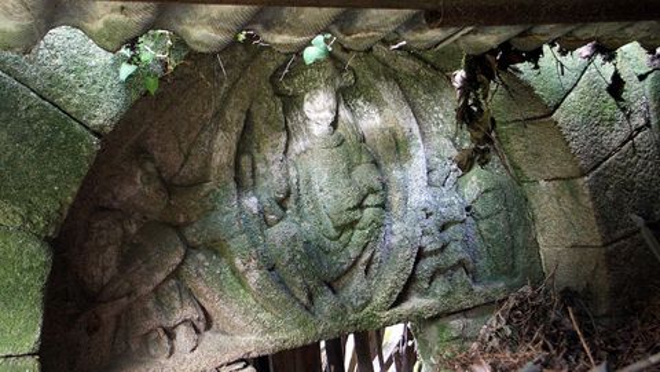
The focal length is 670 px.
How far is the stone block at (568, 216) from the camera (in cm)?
238.1
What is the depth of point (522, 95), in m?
2.22
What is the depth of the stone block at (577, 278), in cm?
239.8
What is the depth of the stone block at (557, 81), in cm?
217.4
